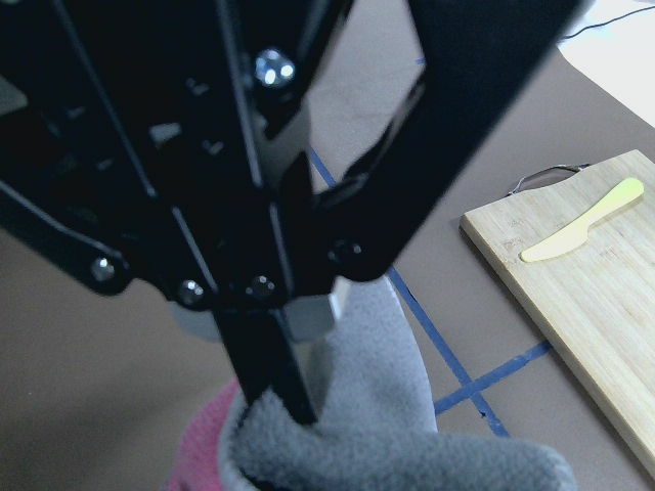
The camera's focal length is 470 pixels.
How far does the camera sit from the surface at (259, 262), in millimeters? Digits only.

107

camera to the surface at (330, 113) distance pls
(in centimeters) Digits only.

58.4

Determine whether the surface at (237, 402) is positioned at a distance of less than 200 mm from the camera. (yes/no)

Yes.

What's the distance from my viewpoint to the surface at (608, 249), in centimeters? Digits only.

45.2

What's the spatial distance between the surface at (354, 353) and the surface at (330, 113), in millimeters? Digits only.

459

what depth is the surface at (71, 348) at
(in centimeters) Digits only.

39.9

